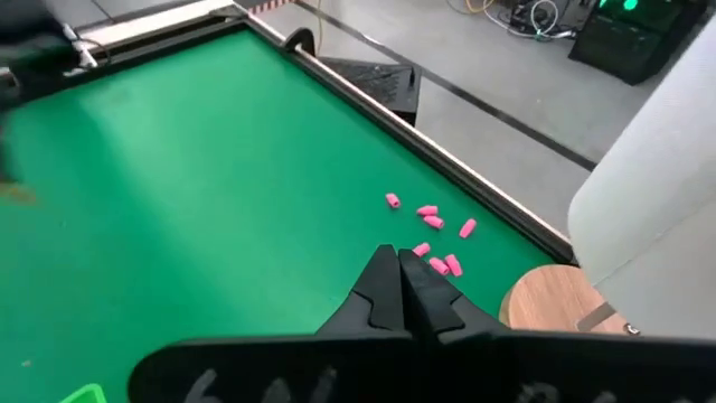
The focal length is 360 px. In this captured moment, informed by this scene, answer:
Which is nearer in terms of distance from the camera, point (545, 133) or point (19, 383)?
point (19, 383)

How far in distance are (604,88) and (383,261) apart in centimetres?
275.8

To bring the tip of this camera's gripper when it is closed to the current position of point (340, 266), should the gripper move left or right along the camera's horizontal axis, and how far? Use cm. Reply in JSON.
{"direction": "left", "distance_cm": 3.9}

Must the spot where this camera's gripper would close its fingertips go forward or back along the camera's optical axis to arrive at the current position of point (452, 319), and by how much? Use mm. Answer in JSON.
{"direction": "back", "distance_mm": 43}

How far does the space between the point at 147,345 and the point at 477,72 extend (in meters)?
2.49

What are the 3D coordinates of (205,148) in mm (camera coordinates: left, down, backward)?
(258, -90, -587)

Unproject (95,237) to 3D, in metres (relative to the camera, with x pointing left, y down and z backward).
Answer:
(0.355, 0.045, -0.474)

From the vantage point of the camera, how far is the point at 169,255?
0.45 metres

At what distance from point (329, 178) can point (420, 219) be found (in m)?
0.15

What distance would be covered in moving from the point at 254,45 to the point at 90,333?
64.9 cm

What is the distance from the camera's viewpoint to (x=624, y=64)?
240.7 cm

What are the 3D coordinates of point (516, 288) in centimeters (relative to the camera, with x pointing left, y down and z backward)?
(-15.8, 8.8, -37.7)

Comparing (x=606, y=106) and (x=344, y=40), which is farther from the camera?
(x=344, y=40)

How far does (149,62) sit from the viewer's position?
2.503 ft

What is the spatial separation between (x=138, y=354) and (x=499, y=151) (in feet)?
6.00

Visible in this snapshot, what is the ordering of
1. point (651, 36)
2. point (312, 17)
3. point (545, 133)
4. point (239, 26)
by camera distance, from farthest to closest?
1. point (312, 17)
2. point (651, 36)
3. point (545, 133)
4. point (239, 26)

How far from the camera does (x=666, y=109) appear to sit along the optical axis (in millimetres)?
170

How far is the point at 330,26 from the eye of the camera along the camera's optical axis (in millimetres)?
2895

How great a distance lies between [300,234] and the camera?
0.47 meters

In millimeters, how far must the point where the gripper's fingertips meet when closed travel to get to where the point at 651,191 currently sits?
149

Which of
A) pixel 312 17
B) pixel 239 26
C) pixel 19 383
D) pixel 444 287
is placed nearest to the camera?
pixel 444 287

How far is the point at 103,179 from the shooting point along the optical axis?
542mm

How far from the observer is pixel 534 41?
2693 millimetres

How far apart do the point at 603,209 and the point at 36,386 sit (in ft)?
1.69

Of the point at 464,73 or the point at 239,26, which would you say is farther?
the point at 464,73

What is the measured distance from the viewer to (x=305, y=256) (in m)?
0.45

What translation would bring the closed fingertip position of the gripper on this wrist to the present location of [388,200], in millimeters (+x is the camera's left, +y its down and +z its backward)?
(-23, -22, -391)
